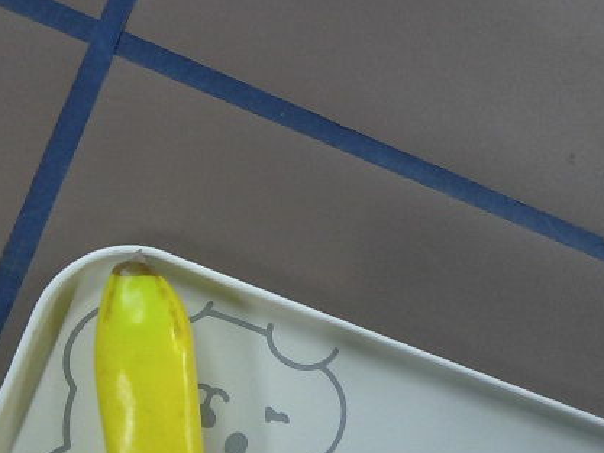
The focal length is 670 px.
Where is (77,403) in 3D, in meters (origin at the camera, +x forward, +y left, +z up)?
(0.245, 0.082, -0.064)

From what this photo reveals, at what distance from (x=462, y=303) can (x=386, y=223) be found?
48 millimetres

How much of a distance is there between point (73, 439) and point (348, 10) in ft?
0.648

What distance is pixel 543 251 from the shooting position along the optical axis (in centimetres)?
30.1

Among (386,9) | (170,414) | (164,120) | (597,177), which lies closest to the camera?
(170,414)

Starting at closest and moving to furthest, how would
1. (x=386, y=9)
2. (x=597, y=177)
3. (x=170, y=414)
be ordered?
(x=170, y=414), (x=386, y=9), (x=597, y=177)

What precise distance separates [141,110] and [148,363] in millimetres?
95

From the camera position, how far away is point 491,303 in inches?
11.59

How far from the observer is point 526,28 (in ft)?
0.980

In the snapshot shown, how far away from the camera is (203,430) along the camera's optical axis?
0.258 metres

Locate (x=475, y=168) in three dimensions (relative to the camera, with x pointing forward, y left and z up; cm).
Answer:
(29.2, -7.4, 2.5)

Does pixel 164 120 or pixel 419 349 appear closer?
pixel 164 120

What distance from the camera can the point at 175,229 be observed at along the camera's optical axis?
25.6 cm

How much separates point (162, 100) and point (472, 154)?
0.436 ft

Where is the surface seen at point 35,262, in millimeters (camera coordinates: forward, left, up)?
(242, 97, -13)

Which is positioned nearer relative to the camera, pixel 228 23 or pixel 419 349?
pixel 228 23

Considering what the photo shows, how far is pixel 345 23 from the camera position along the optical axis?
27.5 centimetres

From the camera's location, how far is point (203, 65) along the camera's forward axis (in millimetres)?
259

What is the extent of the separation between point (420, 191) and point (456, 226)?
0.073ft

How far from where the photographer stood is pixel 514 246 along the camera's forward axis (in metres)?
0.298

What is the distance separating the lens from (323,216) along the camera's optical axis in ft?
0.895

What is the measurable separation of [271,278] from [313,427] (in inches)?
2.41

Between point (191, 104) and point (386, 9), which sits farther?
point (386, 9)
